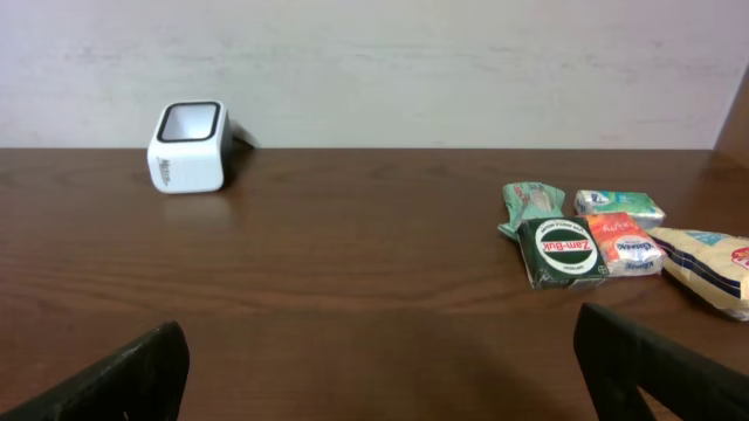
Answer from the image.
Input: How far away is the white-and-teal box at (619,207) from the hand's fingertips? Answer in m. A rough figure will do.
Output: ~0.42 metres
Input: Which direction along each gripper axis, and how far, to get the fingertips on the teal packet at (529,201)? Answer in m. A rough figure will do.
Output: 0.17 metres to the right, then 0.09 metres down, then 0.31 metres forward
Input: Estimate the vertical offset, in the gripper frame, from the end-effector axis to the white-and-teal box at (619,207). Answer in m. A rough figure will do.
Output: 0.10 metres down
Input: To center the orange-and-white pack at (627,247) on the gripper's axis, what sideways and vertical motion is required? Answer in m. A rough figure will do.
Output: 0.24 metres to the right, then 0.11 metres down
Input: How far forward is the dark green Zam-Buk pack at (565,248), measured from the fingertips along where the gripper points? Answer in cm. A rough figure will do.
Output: ~23 centimetres
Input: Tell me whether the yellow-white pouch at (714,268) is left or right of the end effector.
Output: right
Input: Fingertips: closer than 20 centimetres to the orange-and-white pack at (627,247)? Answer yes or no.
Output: no
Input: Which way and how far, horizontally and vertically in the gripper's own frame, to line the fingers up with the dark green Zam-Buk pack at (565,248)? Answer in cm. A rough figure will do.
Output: 17 centimetres to the right, then 10 centimetres down
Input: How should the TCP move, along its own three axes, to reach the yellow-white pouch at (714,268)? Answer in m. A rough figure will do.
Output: 0.26 metres to the right, then 0.09 metres down, then 0.18 metres forward
